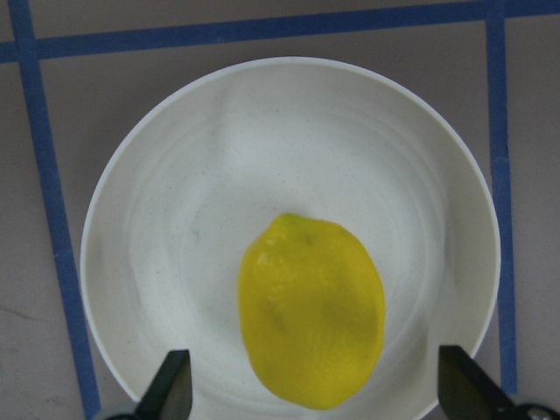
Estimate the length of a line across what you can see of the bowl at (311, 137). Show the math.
Real size ≈ 19.3 cm
Edges: (82, 238), (498, 238)
Size in pixels = 498 − 82 = 416 px
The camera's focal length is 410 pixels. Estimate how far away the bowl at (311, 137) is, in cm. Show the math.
Distance from the camera = focal length × real size ÷ size in pixels = 410 × 19.3 ÷ 416 = 19.0 cm
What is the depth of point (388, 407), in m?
0.21
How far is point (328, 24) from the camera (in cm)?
20.1
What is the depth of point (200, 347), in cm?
21.7
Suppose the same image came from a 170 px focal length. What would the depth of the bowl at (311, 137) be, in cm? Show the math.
Distance from the camera = focal length × real size ÷ size in pixels = 170 × 19.3 ÷ 416 = 7.9 cm
